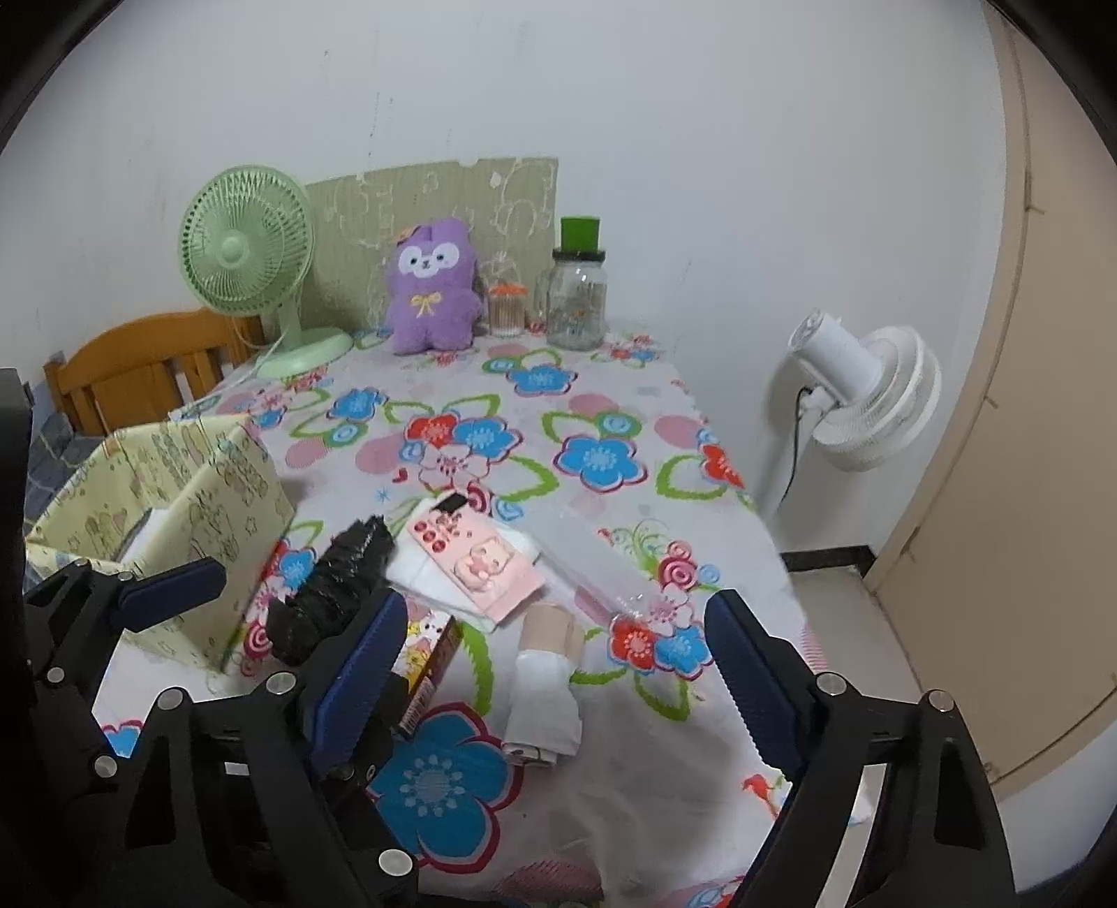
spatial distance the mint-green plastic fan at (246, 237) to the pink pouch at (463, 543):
49.1 centimeters
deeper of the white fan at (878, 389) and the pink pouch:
The white fan
